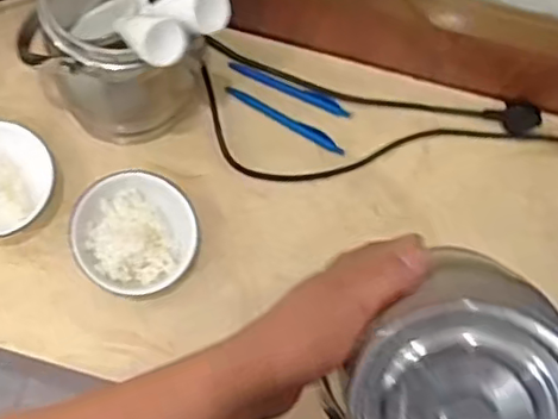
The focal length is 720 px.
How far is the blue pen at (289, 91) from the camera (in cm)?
75.2
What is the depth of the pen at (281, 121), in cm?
74.8
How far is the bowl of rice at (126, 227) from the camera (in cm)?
68.5
